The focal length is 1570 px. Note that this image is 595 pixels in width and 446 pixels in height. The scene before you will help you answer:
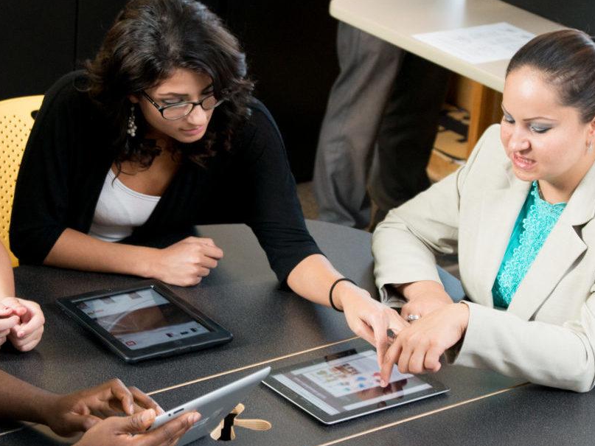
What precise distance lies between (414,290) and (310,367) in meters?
0.33

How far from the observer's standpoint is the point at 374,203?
4.84 m

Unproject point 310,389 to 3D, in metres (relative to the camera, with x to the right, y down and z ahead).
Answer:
(0.02, 0.24, 2.25)

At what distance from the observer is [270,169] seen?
274 centimetres

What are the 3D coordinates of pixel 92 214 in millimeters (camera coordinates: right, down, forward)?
(-363, -14, 2759)

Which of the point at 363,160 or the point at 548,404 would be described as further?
the point at 363,160

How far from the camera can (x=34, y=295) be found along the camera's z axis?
2519mm

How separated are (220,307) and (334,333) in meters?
0.19

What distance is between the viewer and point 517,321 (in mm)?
2294

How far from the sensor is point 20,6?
4406mm

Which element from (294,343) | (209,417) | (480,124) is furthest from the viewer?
(480,124)

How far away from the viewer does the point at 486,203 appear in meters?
2.67

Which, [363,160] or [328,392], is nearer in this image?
[328,392]

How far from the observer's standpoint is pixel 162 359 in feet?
7.61

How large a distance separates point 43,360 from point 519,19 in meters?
2.04

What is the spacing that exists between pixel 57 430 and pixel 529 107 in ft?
2.95

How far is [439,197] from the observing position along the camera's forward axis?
9.11ft

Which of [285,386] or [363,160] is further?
[363,160]

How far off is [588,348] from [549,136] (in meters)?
0.35

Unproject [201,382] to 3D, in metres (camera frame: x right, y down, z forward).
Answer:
(-0.14, 0.23, 2.25)

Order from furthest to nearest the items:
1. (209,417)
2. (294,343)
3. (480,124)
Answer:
1. (480,124)
2. (294,343)
3. (209,417)

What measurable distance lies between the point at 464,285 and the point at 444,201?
0.51 ft

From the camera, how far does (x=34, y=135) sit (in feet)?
8.95
